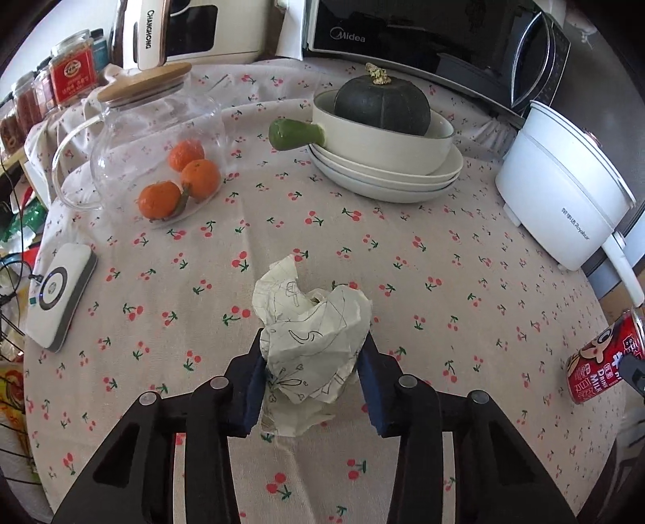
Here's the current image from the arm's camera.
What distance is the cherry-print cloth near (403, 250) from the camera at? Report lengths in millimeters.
It's 196 millimeters away.

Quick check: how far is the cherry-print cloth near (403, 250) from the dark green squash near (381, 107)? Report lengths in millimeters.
Looks like 130 millimeters.

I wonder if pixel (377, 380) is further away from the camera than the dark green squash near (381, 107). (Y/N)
N.

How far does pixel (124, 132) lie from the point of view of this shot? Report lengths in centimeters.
I'd estimate 18 centimeters.

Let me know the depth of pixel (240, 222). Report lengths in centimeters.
The camera is 19 centimeters from pixel (240, 222).

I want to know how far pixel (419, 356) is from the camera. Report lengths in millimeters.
It's 145 millimeters away.

